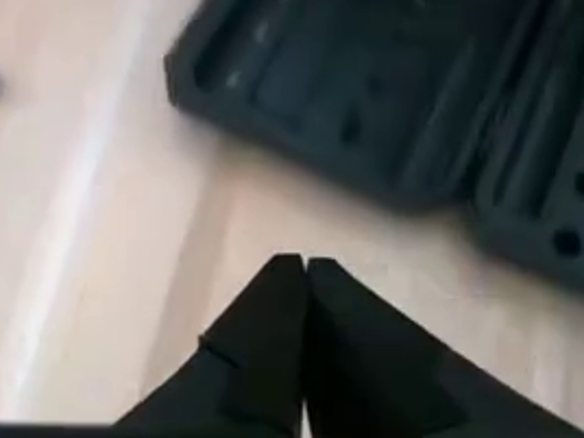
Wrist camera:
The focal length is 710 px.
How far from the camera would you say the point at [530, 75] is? Approx. 0.213 m.
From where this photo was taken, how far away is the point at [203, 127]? Approx. 0.221 m.
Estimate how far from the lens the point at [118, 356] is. Approx. 0.196 m.
